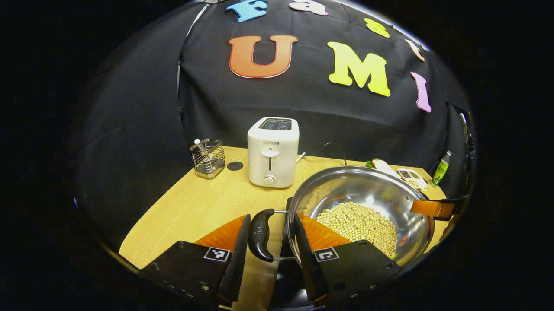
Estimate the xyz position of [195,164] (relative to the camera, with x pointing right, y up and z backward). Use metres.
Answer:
(-0.245, -0.024, -0.371)

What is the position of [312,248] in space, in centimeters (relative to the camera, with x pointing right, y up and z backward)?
(2.6, -7.3, -7.5)

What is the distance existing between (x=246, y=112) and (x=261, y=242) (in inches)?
22.81

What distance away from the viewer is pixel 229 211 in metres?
0.269

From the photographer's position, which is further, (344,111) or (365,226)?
(344,111)

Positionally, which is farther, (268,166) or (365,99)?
(365,99)

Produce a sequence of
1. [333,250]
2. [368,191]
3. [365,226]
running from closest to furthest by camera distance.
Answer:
[333,250]
[365,226]
[368,191]

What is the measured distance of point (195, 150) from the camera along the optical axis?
342 mm

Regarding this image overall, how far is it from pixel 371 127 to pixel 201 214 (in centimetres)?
74.6

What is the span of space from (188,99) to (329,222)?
30.70 inches

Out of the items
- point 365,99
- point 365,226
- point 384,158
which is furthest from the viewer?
point 384,158

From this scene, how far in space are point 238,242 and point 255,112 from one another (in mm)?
579

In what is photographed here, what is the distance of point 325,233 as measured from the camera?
0.313ft

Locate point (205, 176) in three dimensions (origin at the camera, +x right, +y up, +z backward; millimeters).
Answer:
(-209, -63, -371)

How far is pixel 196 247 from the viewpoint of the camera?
0.061 meters

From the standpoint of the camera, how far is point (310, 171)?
1.498 feet

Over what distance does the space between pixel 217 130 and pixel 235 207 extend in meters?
0.480

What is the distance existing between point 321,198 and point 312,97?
48.4 cm

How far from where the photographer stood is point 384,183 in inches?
9.00

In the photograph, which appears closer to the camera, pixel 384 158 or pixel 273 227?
pixel 273 227

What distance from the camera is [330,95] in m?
0.510

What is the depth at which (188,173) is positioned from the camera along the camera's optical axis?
0.390 metres

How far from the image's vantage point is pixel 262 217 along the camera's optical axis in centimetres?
14.1
